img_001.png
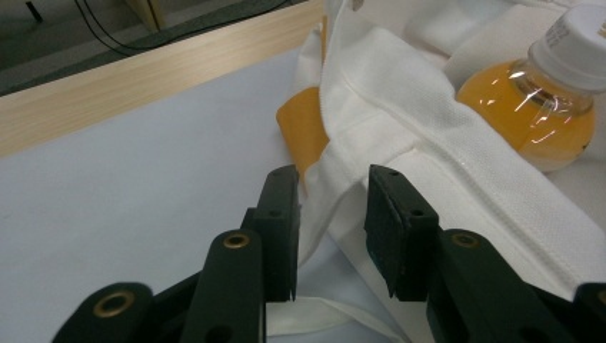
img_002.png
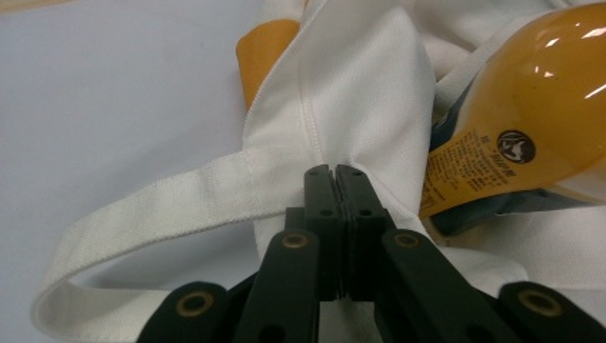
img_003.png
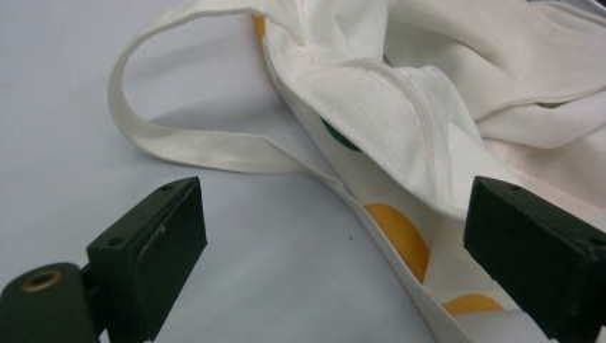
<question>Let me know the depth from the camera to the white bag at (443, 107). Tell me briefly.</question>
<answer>134 mm or so.</answer>
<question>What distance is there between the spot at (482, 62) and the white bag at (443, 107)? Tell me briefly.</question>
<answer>Roughly 105 mm in a straight line.</answer>
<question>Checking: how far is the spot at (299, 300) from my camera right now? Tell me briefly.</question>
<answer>About 162 mm.</answer>
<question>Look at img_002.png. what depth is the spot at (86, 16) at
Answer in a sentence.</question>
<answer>I'd estimate 211 mm.</answer>
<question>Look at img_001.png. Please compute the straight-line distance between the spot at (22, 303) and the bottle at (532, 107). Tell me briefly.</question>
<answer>About 306 mm, straight-line.</answer>
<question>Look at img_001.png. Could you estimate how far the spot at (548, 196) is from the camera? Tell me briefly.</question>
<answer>Roughly 89 mm.</answer>
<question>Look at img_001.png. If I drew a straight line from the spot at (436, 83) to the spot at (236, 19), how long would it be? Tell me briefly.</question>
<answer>1610 mm or so.</answer>
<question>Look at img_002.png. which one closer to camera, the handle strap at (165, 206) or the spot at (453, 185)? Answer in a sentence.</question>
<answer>The handle strap at (165, 206) is closest.</answer>
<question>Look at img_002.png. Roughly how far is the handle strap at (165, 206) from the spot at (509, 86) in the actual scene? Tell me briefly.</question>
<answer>roughly 106 mm</answer>
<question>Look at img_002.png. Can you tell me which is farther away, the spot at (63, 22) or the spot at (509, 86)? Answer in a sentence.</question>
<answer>The spot at (63, 22), it's more distant.</answer>
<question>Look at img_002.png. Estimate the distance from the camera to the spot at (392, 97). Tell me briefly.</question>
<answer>109 mm from the camera.</answer>
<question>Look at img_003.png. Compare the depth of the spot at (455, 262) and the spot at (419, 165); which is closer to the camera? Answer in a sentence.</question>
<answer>The spot at (419, 165) is closer.</answer>
